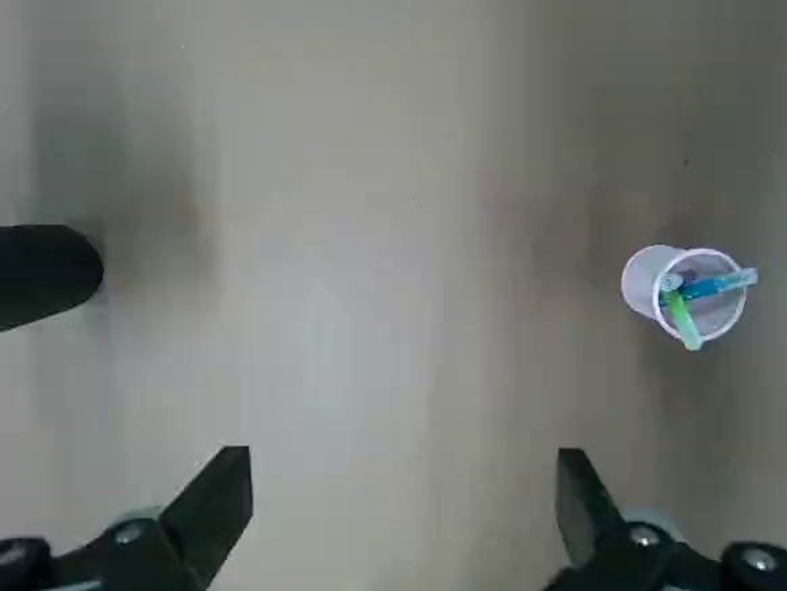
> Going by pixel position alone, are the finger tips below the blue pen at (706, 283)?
Yep.
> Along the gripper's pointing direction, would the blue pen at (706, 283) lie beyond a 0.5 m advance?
Nope
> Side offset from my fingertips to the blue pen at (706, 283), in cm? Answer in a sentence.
The arm's lateral step to align the jaws with the blue pen at (706, 283) is 26.5 cm right.
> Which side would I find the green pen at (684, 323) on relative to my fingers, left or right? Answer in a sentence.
Measured against the claw, the green pen at (684, 323) lies right.
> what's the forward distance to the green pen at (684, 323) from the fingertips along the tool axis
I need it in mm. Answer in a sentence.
The fingertips would come level with the green pen at (684, 323) after a forward move of 352 mm.
